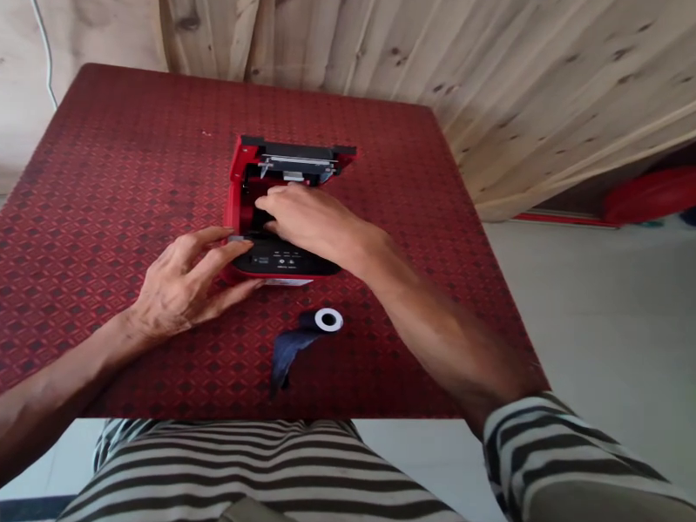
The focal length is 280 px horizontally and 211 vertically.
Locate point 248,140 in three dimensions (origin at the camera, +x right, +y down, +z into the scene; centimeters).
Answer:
(-8.6, -15.0, 23.8)

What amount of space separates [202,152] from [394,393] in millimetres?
504

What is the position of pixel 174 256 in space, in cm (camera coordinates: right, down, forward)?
(-14.3, -0.3, 21.1)

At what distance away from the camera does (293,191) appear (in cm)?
26.5

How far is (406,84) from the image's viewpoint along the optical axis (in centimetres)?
72.9

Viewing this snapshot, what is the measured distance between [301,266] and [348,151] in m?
0.16

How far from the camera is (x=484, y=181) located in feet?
4.16

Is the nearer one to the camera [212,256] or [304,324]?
[212,256]

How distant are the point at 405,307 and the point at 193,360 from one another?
23.0 centimetres

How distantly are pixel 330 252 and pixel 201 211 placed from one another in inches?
8.80

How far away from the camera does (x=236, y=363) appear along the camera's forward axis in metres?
0.31

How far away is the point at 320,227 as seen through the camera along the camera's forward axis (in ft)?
0.82

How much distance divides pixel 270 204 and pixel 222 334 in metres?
0.21

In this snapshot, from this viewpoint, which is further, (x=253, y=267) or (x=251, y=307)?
(x=251, y=307)

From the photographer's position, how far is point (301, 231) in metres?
0.26

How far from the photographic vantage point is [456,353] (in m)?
0.29

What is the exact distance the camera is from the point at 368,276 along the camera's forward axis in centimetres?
25.6

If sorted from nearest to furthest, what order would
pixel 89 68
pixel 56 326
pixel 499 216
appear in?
pixel 56 326, pixel 89 68, pixel 499 216

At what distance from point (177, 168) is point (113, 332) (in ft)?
1.02

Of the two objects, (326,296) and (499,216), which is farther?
(499,216)

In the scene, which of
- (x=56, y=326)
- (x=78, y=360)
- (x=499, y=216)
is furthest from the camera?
(x=499, y=216)

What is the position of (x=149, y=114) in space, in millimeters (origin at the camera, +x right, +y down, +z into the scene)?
(-310, -325, 359)

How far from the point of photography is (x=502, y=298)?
20.88 inches
